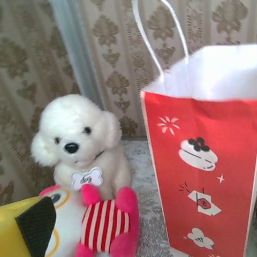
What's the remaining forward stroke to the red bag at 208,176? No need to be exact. 0.10 meters.
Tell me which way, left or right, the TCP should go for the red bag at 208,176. Right.
